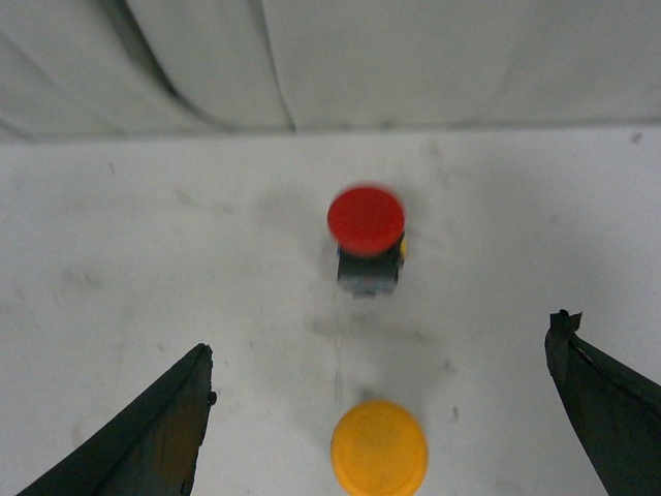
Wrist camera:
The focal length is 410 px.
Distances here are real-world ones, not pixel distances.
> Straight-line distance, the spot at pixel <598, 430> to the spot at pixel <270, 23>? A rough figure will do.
223 millimeters
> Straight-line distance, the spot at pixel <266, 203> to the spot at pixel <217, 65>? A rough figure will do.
96 millimeters
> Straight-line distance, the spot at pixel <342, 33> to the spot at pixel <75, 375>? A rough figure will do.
265 millimeters
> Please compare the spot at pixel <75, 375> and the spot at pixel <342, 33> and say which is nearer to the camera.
the spot at pixel <342, 33>
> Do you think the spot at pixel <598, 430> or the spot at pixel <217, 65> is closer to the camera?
the spot at pixel <598, 430>
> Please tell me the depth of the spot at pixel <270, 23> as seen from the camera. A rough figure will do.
215 millimeters
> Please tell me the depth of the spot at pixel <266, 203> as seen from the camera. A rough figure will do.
301 millimeters
